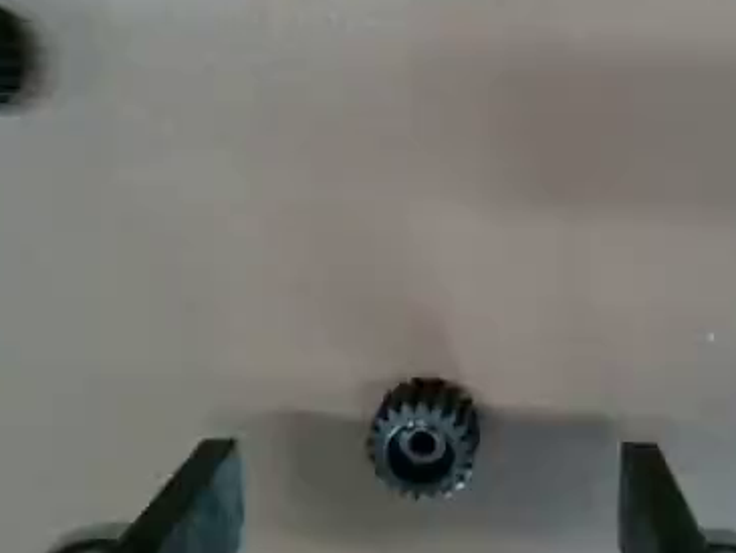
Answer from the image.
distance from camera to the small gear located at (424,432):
15.5 centimeters
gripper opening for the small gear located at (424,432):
2.1 centimeters
